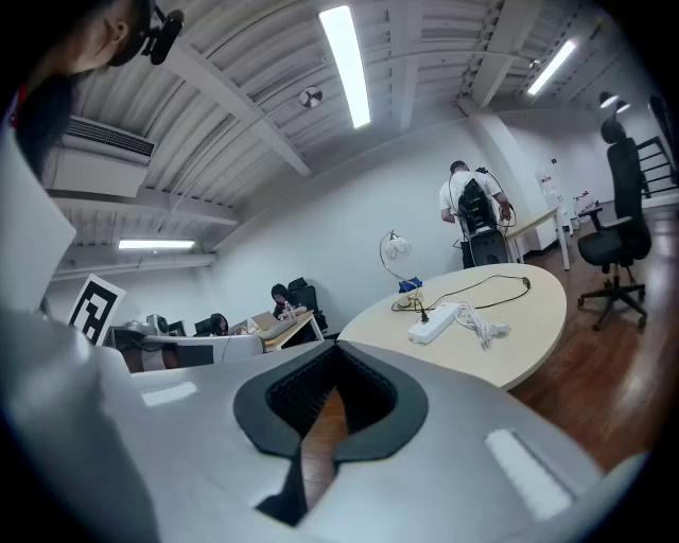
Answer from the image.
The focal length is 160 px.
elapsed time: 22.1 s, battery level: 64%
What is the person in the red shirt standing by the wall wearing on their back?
The person standing by the wall is wearing a white shirt, not a red one, and has a black backpack-like pack on their back.

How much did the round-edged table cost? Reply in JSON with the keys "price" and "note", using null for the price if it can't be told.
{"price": null, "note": "The photo doesn't show what the table cost, so I can't tell."}

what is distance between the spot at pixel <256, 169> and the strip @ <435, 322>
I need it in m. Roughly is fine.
~2.7 meters.

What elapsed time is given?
The elapsed time given is 22.1 s.

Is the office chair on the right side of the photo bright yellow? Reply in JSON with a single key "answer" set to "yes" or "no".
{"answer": "no"}

